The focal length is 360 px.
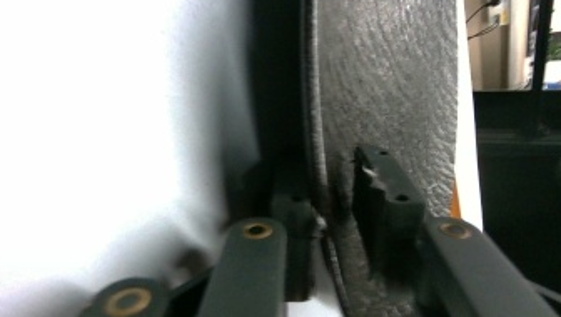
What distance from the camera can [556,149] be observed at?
1164 mm

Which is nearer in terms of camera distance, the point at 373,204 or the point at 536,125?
the point at 373,204

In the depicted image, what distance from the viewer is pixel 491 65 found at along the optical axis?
147.0 centimetres

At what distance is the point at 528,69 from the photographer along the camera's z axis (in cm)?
137.9

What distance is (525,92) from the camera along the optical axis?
122.5 cm

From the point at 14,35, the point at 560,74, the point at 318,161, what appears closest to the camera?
the point at 14,35

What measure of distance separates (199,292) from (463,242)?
46 millimetres

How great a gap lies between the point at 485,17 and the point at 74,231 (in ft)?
5.481

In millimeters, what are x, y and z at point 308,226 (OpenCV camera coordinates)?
(6, 14, 76)

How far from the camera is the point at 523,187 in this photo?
1.216m

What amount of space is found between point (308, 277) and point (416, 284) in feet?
0.076

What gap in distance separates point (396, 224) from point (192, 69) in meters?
0.054

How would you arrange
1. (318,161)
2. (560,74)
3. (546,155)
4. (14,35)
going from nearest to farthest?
(14,35) < (318,161) < (546,155) < (560,74)

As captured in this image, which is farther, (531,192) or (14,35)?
(531,192)

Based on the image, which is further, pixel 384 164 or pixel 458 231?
pixel 384 164

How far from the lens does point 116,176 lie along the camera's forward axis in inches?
2.62

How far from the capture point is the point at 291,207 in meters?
0.075

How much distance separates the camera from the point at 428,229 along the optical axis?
0.068m

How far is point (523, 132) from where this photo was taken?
4.175ft

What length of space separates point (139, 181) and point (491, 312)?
0.202 ft

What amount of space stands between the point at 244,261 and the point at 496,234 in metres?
1.438

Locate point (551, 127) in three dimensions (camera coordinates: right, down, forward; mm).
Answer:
(957, -109, 1208)

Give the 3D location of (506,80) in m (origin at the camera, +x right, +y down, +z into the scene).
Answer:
(0.967, -0.332, 1.473)
